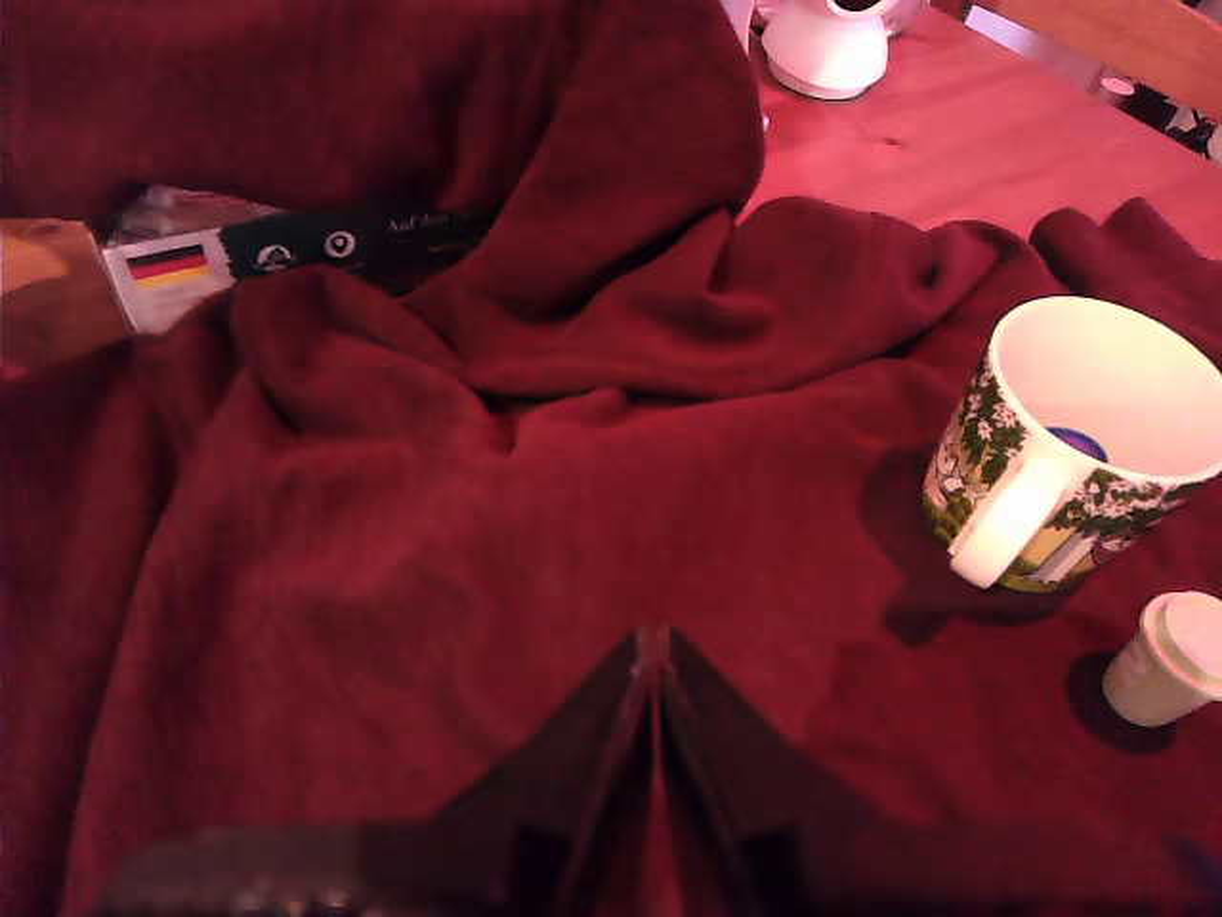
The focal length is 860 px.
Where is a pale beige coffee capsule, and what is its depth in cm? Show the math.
Location: (1169, 660)
Edge pixels: (1161, 595), (1161, 725)
Span in the image = 725 - 595 = 130 px
Physical span ≈ 4.4 cm
Distance from the camera = focal length × physical span / span in the image = 860 × 4.4 / 130 = 29.1 cm
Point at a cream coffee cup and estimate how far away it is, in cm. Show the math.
Location: (984, 436)
Edge pixels: (1015, 588), (1148, 317)
Span in the image = √((1148 - 1015)² + (588 - 317)²) = 302 px
Physical span ≈ 10.7 cm
Distance from the camera = focal length × physical span / span in the image = 860 × 10.7 / 302 = 30.5 cm
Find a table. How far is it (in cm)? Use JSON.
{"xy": [442, 572], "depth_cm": 29.5}
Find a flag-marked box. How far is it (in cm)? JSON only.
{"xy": [170, 264], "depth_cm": 32.6}
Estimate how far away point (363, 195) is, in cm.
32.1
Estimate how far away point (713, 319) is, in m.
0.374
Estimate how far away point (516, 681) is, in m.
0.273
